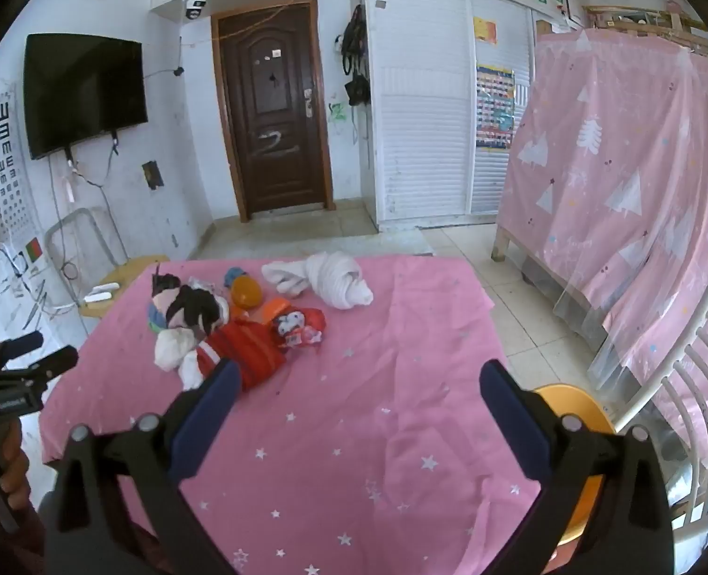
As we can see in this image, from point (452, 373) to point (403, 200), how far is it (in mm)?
1947

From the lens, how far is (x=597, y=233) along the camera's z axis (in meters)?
0.925

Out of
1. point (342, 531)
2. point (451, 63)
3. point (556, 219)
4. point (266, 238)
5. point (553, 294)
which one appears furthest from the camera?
point (266, 238)

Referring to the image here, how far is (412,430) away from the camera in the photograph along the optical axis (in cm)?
21.2

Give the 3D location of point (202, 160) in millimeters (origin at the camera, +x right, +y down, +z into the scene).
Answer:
(-1361, -1133, 2145)

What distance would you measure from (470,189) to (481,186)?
114 mm

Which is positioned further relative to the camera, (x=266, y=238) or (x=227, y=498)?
(x=266, y=238)

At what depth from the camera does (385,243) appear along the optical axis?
202.0 centimetres

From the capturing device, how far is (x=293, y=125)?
216.6 cm

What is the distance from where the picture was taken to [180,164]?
1.820 m

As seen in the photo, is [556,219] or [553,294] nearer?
[556,219]

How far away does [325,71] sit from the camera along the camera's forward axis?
1880mm

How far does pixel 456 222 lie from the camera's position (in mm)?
2185

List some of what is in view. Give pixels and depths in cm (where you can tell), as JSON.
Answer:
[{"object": "orange ball", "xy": [245, 292], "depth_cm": 34.2}, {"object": "orange stool", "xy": [574, 410]}]

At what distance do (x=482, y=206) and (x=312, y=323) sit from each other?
2272 millimetres

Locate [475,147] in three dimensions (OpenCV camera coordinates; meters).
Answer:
(0.907, -1.054, 1.843)

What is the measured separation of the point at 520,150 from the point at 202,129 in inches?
95.84

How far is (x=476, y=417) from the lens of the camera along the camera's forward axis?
21.3cm
